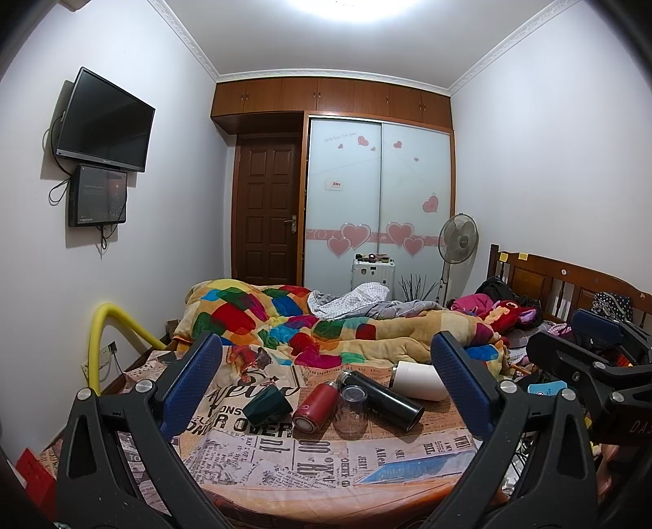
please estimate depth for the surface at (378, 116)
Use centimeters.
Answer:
215 centimeters
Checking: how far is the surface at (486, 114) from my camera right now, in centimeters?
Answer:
154 centimeters
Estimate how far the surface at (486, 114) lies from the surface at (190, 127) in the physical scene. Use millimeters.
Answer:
2601 millimeters
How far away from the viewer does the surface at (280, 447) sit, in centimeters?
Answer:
37 centimeters
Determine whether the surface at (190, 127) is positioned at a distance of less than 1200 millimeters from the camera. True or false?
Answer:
false
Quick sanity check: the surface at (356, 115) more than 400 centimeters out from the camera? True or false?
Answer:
false
